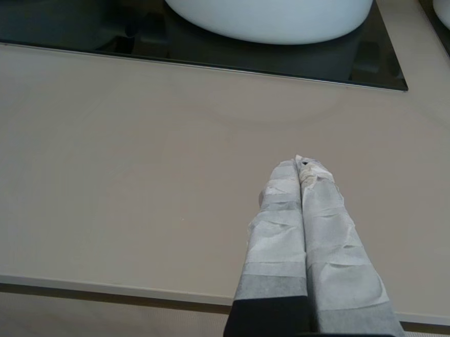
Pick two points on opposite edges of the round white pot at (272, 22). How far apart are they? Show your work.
Actual span ≈ 24.1 cm
Edges: (191, 22), (362, 22)
Span in pixels = 362 − 191 = 171 px
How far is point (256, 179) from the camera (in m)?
0.307
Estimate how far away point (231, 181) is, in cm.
30.4
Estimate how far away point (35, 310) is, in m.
0.242
